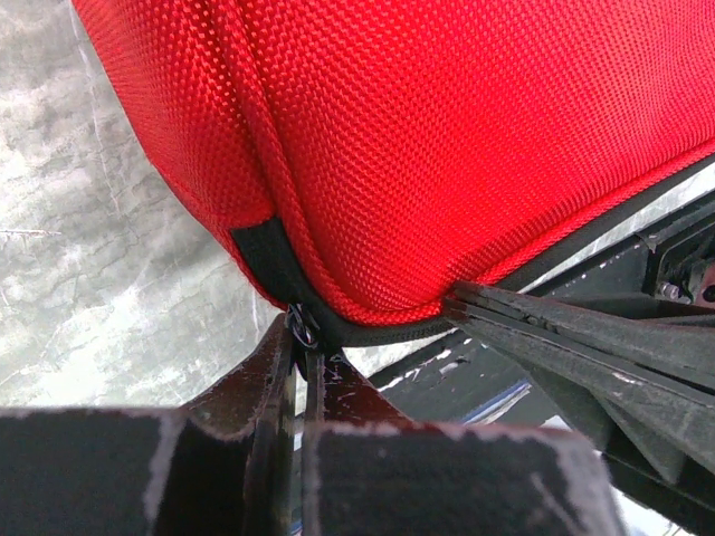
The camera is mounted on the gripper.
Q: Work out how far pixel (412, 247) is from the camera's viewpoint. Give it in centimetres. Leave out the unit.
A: 10.9
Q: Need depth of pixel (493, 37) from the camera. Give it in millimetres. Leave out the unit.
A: 98
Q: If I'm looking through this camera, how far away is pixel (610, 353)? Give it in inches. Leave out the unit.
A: 4.4
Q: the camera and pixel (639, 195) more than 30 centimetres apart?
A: No
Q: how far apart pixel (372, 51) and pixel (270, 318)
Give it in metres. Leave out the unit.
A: 0.144
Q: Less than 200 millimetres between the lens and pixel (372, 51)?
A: Yes
